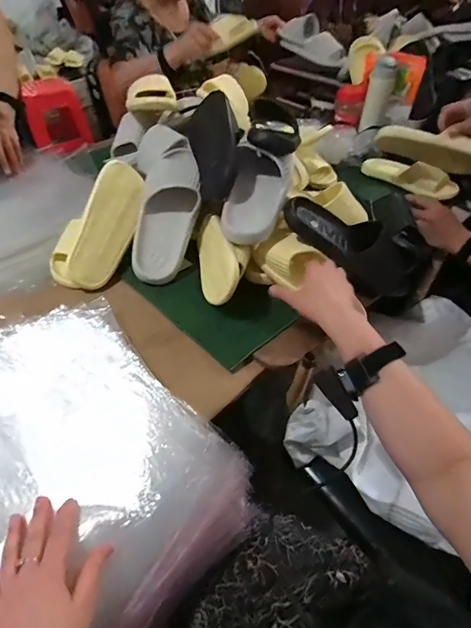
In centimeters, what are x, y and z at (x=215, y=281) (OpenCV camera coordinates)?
(-3.3, -5.5, 64.6)

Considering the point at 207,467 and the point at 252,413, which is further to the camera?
the point at 252,413

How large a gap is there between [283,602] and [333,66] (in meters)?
1.614

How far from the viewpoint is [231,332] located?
0.644 meters

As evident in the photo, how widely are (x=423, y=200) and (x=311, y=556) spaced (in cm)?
73.1

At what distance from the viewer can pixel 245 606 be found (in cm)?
45.4

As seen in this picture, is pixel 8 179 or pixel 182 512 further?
pixel 8 179

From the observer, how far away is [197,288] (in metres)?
0.707

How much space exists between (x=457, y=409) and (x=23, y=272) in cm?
97.0

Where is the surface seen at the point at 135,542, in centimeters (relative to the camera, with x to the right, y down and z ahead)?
(-10.8, 24.7, 41.5)

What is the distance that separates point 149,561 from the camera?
16.19 inches

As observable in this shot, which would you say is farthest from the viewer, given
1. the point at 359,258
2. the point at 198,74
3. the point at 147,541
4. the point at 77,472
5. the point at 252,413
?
the point at 198,74

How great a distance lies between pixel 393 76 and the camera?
1.141 meters

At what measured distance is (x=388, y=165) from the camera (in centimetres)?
109.8

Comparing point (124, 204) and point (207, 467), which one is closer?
point (207, 467)

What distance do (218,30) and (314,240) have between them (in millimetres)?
820

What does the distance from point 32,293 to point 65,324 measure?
20.9 centimetres

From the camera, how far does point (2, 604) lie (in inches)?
14.08

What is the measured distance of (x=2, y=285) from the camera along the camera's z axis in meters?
0.727

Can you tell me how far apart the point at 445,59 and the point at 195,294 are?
1237 millimetres

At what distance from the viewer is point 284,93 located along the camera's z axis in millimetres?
1570

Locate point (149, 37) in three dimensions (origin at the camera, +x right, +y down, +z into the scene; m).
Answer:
(-0.297, -0.955, 1.325)

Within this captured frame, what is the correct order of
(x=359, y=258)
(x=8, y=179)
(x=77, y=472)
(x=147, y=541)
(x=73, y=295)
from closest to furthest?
(x=147, y=541) → (x=77, y=472) → (x=359, y=258) → (x=73, y=295) → (x=8, y=179)
